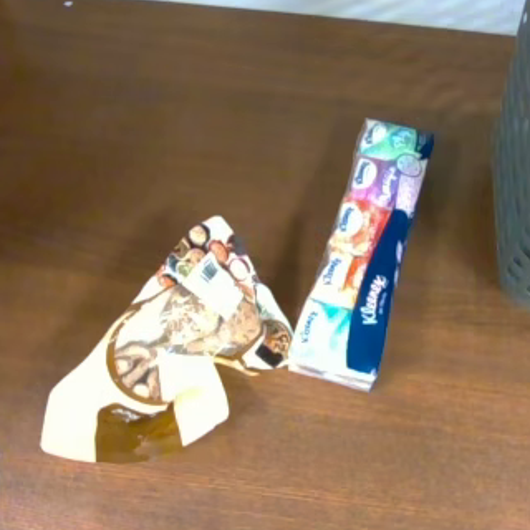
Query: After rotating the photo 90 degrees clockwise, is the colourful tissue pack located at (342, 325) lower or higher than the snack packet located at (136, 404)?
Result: lower
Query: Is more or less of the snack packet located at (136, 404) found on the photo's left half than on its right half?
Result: more
